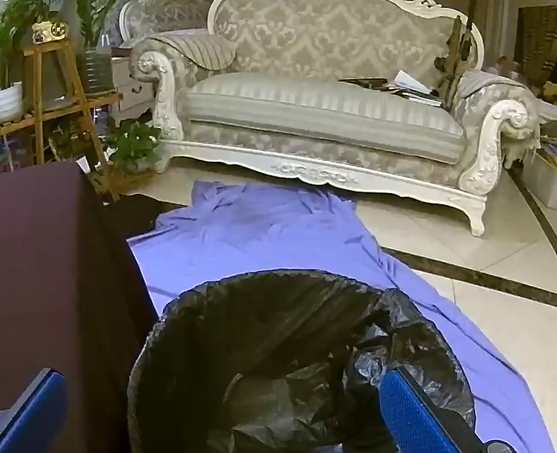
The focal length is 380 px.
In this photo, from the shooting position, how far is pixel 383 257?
134.4 centimetres

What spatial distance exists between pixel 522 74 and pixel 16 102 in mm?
3699

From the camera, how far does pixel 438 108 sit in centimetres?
148.1

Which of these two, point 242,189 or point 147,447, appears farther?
point 242,189

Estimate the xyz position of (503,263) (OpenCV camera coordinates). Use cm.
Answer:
(97.1, 13.0, 141.3)

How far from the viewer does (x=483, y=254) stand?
1.459 meters

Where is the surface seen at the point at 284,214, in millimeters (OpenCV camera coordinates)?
(23, -50, 1548)

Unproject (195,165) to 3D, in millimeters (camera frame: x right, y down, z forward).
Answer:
(-429, -323, 1934)

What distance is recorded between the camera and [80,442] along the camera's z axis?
13.8cm

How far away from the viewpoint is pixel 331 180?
1661mm

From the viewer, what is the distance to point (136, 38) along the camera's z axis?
9.072 ft

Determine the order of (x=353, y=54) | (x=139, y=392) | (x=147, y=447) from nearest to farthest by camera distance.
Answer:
(x=147, y=447) → (x=139, y=392) → (x=353, y=54)

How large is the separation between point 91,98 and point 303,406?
1428mm

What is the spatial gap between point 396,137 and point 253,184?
0.690 meters

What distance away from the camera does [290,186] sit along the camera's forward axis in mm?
1771

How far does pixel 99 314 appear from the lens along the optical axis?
10.04 inches

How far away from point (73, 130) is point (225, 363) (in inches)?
56.06

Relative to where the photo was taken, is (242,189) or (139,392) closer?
(139,392)

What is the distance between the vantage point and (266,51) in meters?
2.025

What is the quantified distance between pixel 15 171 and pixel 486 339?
125.9 centimetres

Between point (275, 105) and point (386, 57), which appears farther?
point (386, 57)

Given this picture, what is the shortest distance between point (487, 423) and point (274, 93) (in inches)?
56.25

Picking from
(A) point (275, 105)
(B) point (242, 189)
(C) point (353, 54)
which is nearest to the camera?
(A) point (275, 105)
